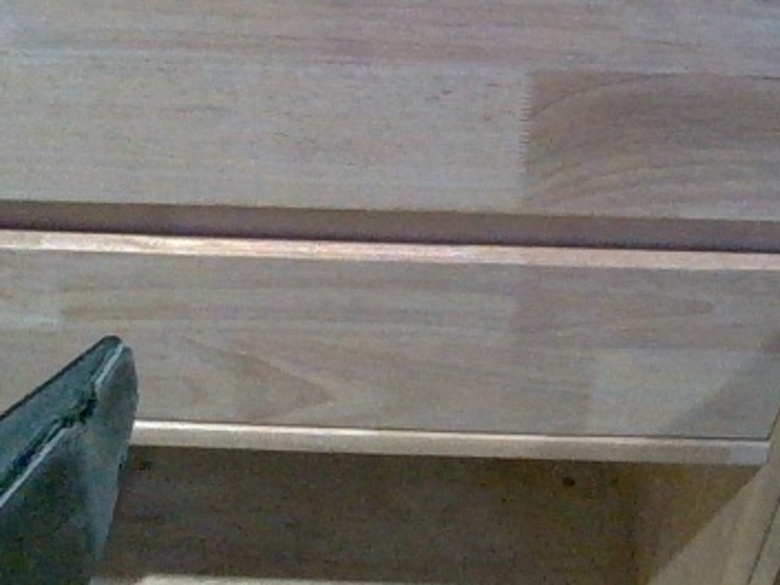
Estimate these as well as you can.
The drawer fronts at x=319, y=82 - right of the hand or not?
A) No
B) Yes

A

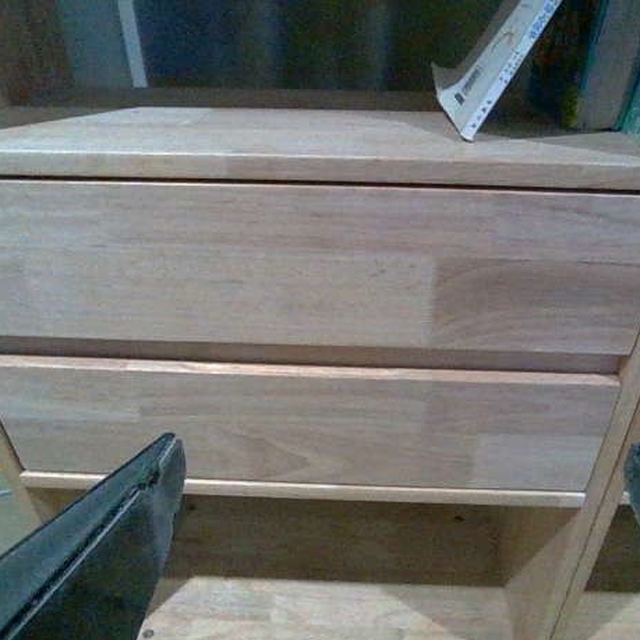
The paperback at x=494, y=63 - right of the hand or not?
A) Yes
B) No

A

